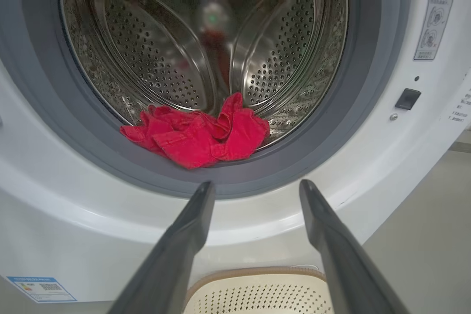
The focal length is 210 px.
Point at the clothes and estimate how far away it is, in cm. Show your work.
Pixel: (197, 135)
Edges: (136, 143), (268, 122)
Span in pixels = √((268 - 136)² + (143 - 122)²) = 134 px
Real span ≈ 18.4 cm
Depth = focal length · real span / span in pixels = 210 · 18.4 / 134 = 28.8 cm
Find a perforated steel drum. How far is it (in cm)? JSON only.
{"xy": [173, 57], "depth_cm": 48.7}
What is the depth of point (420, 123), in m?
0.25
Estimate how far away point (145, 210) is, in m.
0.27
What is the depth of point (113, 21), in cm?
42.5
